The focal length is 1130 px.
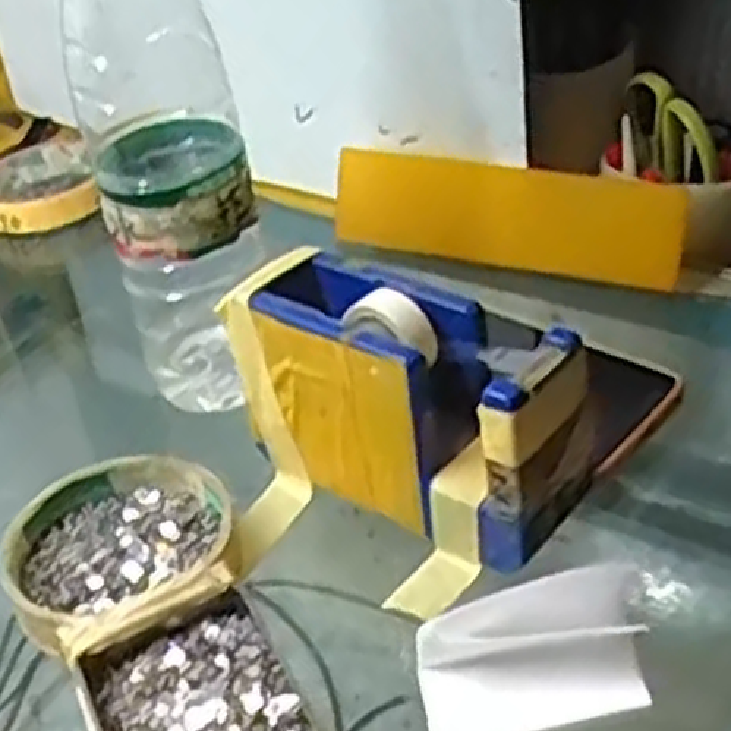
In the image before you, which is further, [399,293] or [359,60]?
[359,60]

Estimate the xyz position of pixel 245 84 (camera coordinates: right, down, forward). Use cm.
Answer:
(-7.0, -16.4, 65.6)

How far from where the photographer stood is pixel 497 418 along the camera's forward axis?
0.358 m

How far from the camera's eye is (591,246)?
55.7cm

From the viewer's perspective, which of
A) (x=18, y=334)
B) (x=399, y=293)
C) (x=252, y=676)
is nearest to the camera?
(x=252, y=676)

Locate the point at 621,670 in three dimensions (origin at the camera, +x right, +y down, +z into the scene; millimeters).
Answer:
(79, 93, 350)

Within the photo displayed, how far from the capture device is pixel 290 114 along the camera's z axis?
652mm

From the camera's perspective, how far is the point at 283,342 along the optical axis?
0.414m

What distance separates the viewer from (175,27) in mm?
444

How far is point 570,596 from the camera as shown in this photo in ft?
1.176

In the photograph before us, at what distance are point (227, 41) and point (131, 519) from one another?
0.321 m

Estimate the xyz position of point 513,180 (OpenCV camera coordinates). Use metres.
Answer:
(0.075, -0.094, 0.569)

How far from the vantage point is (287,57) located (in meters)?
0.630

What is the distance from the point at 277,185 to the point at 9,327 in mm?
350

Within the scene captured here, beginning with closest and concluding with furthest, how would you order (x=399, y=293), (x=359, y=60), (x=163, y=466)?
(x=399, y=293), (x=163, y=466), (x=359, y=60)

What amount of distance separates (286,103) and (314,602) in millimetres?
282

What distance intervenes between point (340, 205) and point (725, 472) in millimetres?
276

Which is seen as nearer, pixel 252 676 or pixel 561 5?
pixel 252 676

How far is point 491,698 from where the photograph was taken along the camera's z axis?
0.352m

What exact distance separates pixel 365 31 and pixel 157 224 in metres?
0.205

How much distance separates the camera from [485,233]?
0.587 meters

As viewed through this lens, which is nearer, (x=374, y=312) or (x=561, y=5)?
(x=374, y=312)

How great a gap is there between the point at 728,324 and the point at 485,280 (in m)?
0.133
